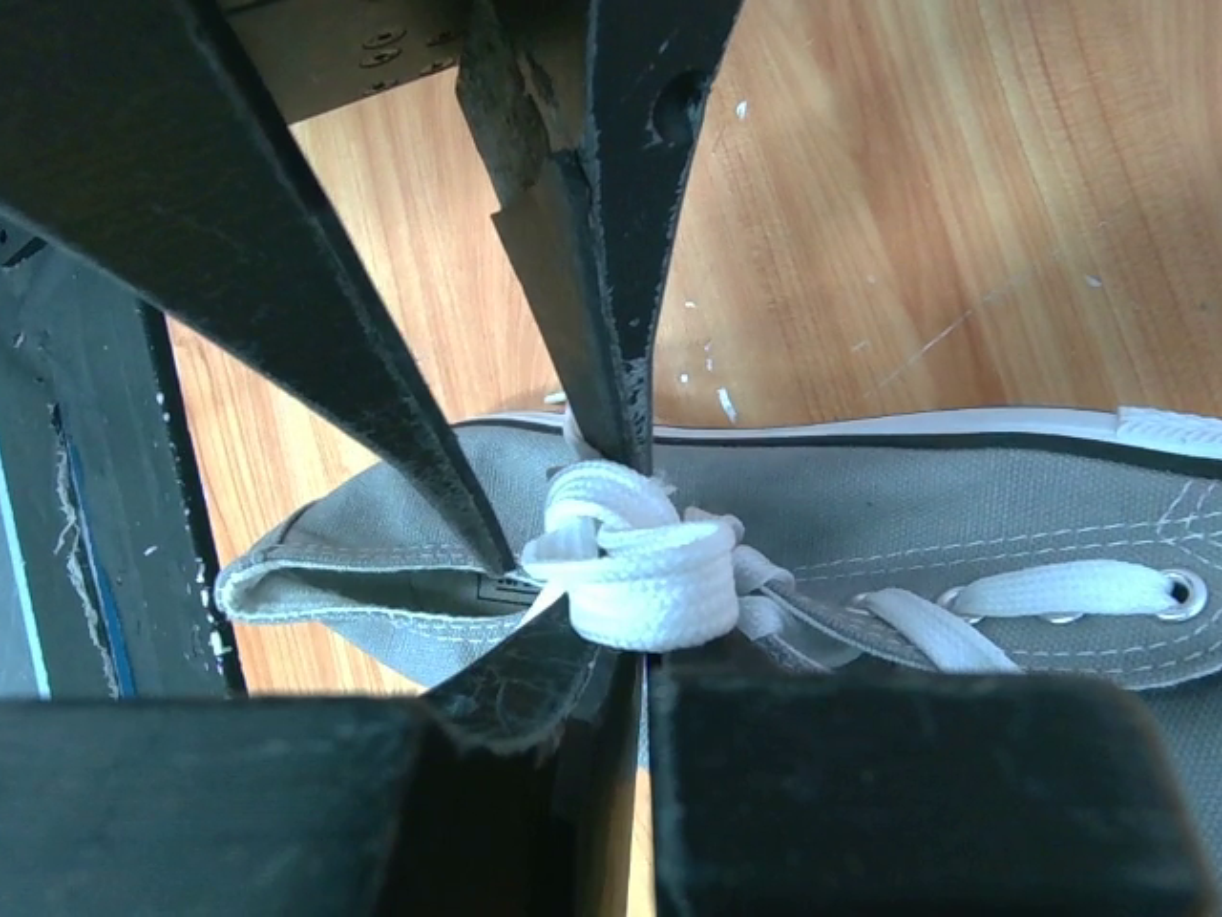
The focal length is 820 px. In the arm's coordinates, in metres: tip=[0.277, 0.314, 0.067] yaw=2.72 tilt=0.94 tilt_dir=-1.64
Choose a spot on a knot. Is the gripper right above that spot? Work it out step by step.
Knot: at (625, 554)
Going straight down, the gripper lands at: (648, 553)
Offset right in the image: about 0.018 m (measured parallel to the ground, though from here the point appears left of the landing spot)
Offset up in the image: about 0.006 m
Image right, in the arm's axes = (cos(yaw), sin(yaw)) = (cos(2.72), sin(2.72)) = (-0.912, 0.409)
Image up, in the arm's axes = (-sin(yaw), cos(yaw)) = (-0.409, -0.912)
Move = offset right * image right + offset up * image up = 0.018 * (-0.912, 0.409) + 0.006 * (-0.409, -0.912) = (-0.019, 0.002) m
Goal = tip + move = (0.277, 0.314) + (-0.019, 0.002) = (0.258, 0.316) m
Distance to move = sqrt((-0.019)^2 + 0.002^2) = 0.019 m
Lined up (within 0.02 m)? 0.019 < 0.02, so yes
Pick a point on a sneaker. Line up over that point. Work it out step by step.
Sneaker: at (1198, 558)
Going straight down, the gripper lands at: (648, 553)
Offset right in the image: about 0.087 m
Offset up in the image: about 0.001 m
Image right, in the arm's axes = (cos(yaw), sin(yaw)) = (cos(2.72), sin(2.72)) = (-0.912, 0.409)
Image up, in the arm's axes = (-sin(yaw), cos(yaw)) = (-0.409, -0.912)
Move = offset right * image right + offset up * image up = 0.087 * (-0.912, 0.409) + 0.001 * (-0.409, -0.912) = (-0.080, 0.035) m
Goal = tip + move = (0.277, 0.314) + (-0.080, 0.035) = (0.197, 0.349) m
Distance to move = sqrt((-0.080)^2 + 0.035^2) = 0.087 m
Already lined up (within 0.02 m)? 0.087 >= 0.02, so no
